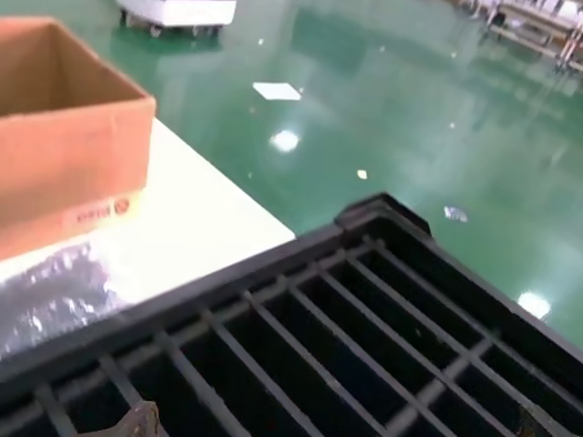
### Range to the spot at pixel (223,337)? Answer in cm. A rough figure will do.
About 37 cm.

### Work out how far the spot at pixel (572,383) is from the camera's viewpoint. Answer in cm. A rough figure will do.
About 41 cm.

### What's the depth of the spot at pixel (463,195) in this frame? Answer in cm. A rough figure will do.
About 248 cm.

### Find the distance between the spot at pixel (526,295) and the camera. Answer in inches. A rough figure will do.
About 77 in.

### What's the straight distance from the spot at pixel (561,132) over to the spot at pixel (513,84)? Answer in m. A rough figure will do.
About 0.89 m.

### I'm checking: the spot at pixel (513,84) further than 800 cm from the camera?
No.

